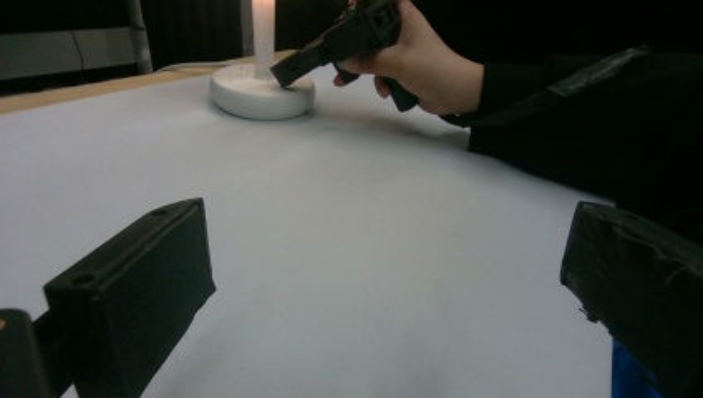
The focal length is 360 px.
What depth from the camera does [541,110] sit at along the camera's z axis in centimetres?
33.0

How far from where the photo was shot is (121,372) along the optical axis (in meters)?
0.06

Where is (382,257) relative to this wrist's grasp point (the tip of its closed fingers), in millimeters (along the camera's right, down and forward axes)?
(10, 31, 124)

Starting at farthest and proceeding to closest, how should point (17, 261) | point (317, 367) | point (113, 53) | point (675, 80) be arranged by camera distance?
point (113, 53) → point (675, 80) → point (17, 261) → point (317, 367)

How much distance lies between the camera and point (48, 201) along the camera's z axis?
24.2 centimetres

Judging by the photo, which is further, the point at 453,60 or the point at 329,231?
the point at 453,60

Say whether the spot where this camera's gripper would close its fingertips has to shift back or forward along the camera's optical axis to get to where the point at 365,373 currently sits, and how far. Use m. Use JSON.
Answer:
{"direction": "forward", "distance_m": 0.057}

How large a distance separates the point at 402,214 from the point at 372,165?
78mm

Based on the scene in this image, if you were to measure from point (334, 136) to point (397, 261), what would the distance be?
0.18 m

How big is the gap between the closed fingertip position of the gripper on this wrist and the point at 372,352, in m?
0.10

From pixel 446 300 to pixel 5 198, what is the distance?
0.29 metres

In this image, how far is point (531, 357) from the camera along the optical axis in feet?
0.62

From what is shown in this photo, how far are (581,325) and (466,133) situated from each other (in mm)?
269

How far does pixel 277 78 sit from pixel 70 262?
25.5 cm

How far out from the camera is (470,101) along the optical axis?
1.160 ft

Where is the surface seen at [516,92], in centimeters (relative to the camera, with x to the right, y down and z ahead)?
(15.6, -10.2, 33.9)

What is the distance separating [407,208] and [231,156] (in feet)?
0.53

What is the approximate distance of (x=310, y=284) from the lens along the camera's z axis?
21.1cm

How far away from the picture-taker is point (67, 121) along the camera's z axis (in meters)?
0.34

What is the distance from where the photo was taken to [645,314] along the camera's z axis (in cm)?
7.0

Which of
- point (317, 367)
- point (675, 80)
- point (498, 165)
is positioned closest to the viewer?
point (317, 367)

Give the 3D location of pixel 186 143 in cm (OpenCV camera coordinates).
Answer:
(-15.2, -5.1, 33.0)

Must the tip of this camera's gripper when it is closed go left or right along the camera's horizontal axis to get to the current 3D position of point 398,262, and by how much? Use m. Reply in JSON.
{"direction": "right", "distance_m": 0.021}

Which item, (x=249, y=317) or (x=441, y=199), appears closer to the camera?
(x=249, y=317)

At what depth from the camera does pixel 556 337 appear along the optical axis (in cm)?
20.1

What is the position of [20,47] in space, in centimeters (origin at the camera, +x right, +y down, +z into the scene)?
(-157.9, -72.6, 170.9)

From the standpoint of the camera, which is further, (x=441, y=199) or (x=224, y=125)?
(x=224, y=125)
